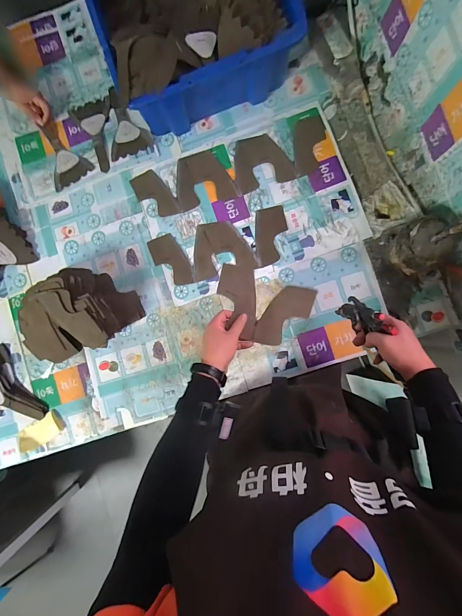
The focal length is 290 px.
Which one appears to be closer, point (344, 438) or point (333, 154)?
point (344, 438)

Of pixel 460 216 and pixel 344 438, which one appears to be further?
pixel 460 216

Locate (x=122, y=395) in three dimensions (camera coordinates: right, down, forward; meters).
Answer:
(-0.278, 0.224, 0.738)

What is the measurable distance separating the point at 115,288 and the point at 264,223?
0.417 meters

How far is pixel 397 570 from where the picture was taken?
209mm

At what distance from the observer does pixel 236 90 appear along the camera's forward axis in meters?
0.705

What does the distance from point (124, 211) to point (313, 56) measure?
0.642m

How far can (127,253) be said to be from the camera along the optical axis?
75.7 centimetres

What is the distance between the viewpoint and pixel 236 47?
621 mm

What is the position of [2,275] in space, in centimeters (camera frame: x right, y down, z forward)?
(-63.3, -9.1, 79.3)

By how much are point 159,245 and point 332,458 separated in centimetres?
60.4

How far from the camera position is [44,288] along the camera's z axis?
67.1cm

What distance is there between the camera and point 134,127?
788 mm

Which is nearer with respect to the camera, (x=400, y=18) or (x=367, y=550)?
(x=367, y=550)

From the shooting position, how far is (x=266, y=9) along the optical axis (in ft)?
1.978

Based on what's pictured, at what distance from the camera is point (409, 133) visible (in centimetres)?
65.7

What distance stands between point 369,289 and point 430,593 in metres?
0.592

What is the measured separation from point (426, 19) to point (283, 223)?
443 millimetres

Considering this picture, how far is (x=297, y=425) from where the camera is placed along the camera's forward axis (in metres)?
0.406

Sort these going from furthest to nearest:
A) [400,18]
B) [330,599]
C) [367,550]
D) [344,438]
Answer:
[400,18] > [344,438] > [367,550] > [330,599]

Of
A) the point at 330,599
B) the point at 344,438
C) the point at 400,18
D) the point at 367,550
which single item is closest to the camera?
the point at 330,599

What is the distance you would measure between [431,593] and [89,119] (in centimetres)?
106.1

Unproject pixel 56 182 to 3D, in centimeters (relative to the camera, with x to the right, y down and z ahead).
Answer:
(-48.5, -35.0, 79.9)
